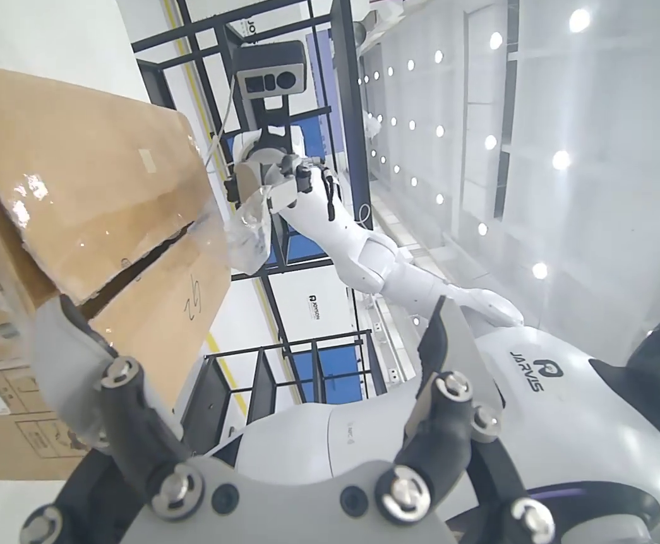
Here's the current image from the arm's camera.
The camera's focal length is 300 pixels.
[request] From this vantage point, how far off is pixel [40, 104]? Give it in meters.
[reply] 0.14 m
[request] Compare pixel [349, 18] with pixel [210, 118]: which one is closer to the camera?
[reply] pixel [349, 18]
[request] Find the distance between pixel [325, 302] and the camera. Give it in meters.
[reply] 3.67 m
